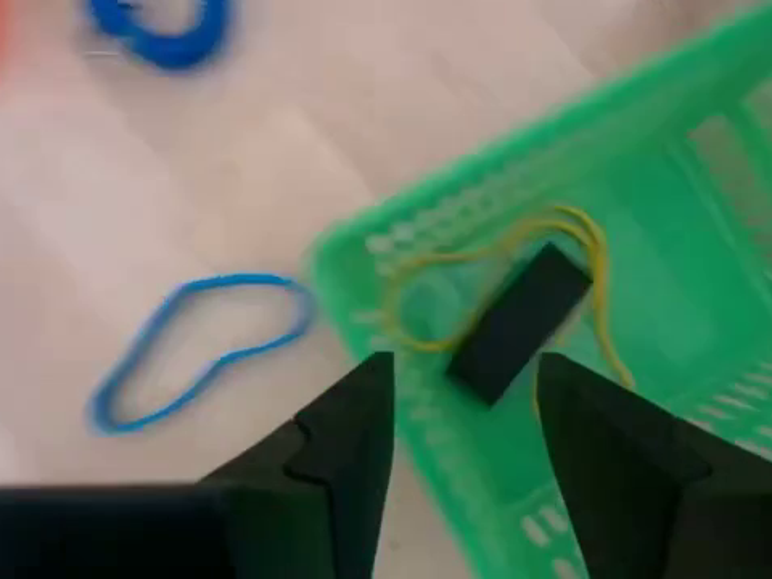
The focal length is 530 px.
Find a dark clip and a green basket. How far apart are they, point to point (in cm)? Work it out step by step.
Dark clip: at (518, 320), depth ≈ 17.4 cm
Green basket: at (748, 209), depth ≈ 18.3 cm
Gap in the image plane ≈ 9.2 cm
Depth gap = 18.3 - 17.4 = 0.9 cm
Distance = √(gap in the image plane² + depth gap²) = √(9.2² + 0.9²) = 9.2 cm
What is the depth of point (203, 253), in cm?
17.7
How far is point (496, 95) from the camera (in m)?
0.19
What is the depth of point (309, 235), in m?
0.18
